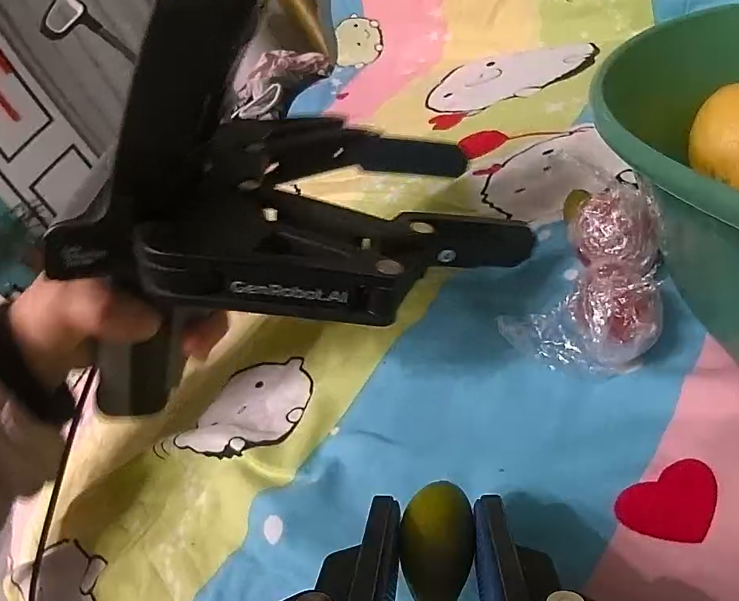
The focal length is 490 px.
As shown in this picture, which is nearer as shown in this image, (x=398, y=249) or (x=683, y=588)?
(x=683, y=588)

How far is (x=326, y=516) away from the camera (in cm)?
15.6

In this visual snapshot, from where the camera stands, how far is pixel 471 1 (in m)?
0.49

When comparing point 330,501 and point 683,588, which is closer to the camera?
point 683,588

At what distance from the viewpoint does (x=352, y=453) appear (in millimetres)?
176

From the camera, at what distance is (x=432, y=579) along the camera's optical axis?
0.10 metres

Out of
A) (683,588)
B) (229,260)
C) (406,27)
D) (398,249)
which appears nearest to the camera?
(683,588)

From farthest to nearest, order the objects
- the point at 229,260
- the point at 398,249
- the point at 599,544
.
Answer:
the point at 398,249 > the point at 229,260 > the point at 599,544

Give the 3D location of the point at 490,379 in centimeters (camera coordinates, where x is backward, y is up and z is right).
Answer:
(-16.8, -2.7, 4.3)

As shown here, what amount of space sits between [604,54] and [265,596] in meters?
0.43

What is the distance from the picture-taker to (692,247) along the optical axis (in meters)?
0.10

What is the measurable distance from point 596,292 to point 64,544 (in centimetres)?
31.1

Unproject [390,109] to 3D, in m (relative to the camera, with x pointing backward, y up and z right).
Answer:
(-0.470, 0.193, 0.016)

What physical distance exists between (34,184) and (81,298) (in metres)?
2.43

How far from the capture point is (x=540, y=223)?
8.57 inches

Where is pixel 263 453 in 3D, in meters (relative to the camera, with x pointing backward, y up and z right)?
(-0.201, -0.064, -0.047)

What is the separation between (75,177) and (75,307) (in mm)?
2441

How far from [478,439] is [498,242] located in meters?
0.07

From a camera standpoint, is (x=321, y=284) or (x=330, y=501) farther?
(x=330, y=501)

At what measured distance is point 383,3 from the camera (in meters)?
0.56

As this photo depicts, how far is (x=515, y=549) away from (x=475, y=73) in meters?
0.45

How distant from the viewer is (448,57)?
1.713 ft

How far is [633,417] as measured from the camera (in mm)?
127
